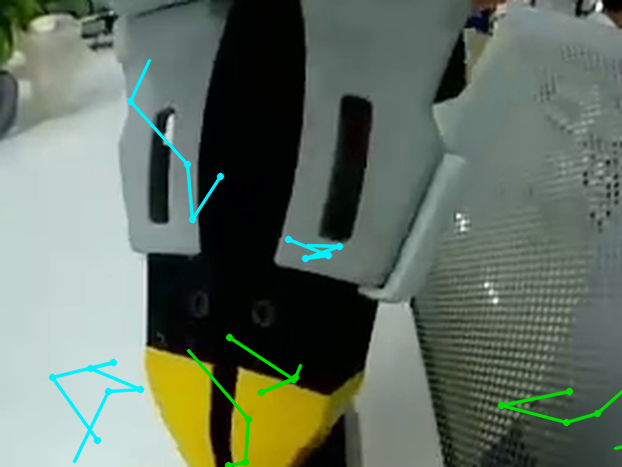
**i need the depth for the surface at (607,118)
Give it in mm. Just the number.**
175

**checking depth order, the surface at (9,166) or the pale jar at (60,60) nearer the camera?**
surface at (9,166)

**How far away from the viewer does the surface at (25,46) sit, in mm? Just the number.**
488

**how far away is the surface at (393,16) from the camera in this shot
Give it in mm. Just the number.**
80

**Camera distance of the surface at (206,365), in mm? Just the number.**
105

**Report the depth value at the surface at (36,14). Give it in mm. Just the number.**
492

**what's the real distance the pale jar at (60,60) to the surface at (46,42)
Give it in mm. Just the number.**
33

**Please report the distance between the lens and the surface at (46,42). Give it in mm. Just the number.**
495

